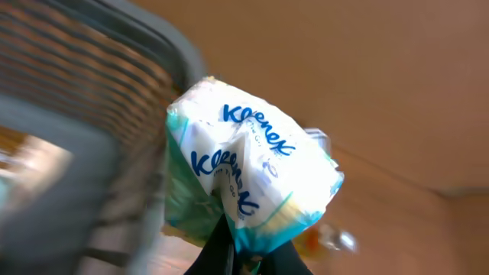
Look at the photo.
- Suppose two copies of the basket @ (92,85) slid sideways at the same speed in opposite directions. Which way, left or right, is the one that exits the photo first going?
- Left
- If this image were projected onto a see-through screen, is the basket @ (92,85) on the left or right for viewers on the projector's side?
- Left
